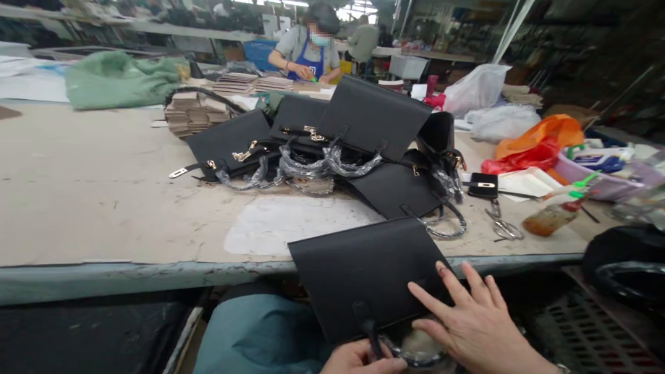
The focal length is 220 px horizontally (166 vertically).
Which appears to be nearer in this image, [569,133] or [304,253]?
[304,253]

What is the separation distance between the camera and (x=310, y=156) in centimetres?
65.3

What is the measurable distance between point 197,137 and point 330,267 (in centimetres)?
59.4

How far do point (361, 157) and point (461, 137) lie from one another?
0.68 meters

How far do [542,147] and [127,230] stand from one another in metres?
1.16

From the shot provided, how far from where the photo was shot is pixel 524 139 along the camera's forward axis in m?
0.78

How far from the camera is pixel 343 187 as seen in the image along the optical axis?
59.8 centimetres

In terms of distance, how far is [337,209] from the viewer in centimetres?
54.4

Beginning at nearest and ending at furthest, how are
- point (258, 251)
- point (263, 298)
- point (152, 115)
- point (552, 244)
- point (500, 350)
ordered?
point (500, 350) → point (263, 298) → point (258, 251) → point (552, 244) → point (152, 115)

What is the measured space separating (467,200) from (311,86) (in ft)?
4.74

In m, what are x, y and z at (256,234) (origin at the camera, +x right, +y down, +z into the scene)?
(-0.154, 0.129, 0.454)

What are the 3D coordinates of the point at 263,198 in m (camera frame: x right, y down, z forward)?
(-0.169, 0.041, 0.565)

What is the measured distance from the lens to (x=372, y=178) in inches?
21.23

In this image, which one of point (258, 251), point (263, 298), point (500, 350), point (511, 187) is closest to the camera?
point (500, 350)

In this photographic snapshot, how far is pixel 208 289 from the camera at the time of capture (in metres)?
0.47

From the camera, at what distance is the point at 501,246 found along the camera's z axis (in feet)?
1.51

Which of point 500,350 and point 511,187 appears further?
point 511,187

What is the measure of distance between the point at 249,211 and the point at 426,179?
1.439 feet

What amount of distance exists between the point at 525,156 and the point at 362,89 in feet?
2.10

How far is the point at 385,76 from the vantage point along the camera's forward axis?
4895mm

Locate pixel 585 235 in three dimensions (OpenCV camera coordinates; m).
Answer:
(0.669, 0.169, 0.526)

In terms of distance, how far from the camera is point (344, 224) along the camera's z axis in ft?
1.63

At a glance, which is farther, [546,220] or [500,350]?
[546,220]
